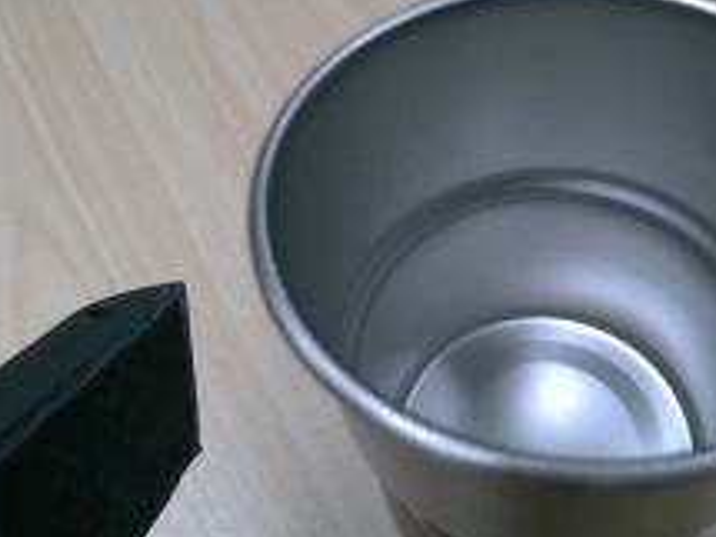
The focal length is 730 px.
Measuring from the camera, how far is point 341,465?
6.17 inches

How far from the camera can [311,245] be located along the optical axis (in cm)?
10.4

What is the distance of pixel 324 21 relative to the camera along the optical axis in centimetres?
25.1

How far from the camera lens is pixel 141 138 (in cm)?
22.8

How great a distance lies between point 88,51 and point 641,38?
0.205 m

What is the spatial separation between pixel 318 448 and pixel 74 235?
96mm

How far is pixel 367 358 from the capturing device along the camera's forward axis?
131 mm

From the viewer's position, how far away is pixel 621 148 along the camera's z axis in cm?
12.1

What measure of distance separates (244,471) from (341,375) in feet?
0.309

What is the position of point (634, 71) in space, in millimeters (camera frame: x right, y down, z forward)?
(45, -32, 111)

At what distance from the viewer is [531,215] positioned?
13.4cm

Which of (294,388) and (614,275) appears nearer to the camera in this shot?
(614,275)

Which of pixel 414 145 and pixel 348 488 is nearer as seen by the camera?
pixel 414 145

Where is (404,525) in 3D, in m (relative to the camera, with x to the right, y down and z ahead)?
(0.009, 0.047, 0.135)

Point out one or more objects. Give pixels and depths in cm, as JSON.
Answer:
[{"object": "cup", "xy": [584, 308], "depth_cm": 14.0}]

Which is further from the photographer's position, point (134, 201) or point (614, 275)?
point (134, 201)

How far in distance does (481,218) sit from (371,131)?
0.106 feet

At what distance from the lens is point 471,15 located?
0.109 m
